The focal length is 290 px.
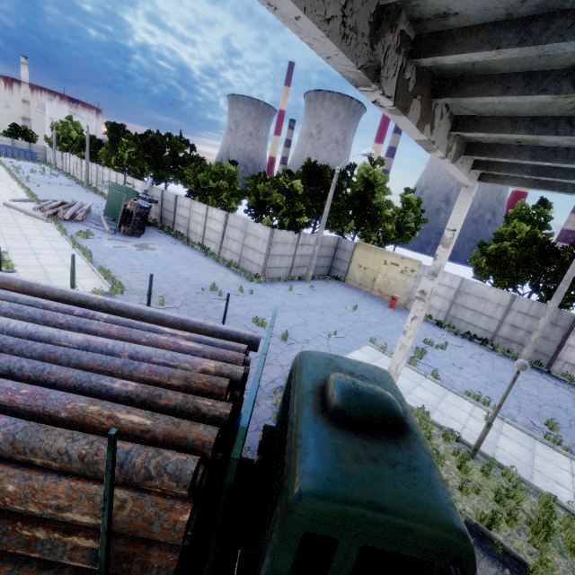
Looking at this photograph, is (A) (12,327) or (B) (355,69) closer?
(B) (355,69)

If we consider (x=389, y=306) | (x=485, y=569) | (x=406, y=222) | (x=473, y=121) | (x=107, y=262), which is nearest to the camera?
(x=473, y=121)

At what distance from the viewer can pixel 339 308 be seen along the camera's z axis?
1909cm

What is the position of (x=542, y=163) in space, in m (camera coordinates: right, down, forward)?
(4.99, -2.42, 5.63)

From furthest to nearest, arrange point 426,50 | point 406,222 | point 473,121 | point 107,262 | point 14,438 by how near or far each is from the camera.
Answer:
point 406,222
point 107,262
point 473,121
point 426,50
point 14,438

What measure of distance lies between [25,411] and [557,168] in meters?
9.73

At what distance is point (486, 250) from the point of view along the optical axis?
31.3m

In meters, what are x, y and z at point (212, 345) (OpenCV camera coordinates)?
(-1.22, 0.94, 4.68)

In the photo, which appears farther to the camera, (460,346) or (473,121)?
(460,346)

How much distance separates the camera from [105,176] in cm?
4219

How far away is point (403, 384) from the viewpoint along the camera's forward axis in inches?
472

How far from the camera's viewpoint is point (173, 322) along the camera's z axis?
511 cm

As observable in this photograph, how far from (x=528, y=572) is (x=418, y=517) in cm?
640

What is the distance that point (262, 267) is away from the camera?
68.3ft

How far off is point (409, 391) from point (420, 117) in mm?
10236

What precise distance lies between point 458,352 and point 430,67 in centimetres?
1640

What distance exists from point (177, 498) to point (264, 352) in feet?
5.08

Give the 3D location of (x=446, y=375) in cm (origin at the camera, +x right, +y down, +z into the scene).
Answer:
(748, 418, 1357)

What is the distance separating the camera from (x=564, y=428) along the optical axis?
11.7 meters

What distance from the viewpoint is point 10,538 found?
2.62m

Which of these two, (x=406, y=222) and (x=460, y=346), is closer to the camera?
(x=460, y=346)

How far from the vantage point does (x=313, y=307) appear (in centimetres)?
1808

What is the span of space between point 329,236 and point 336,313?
30.5 feet
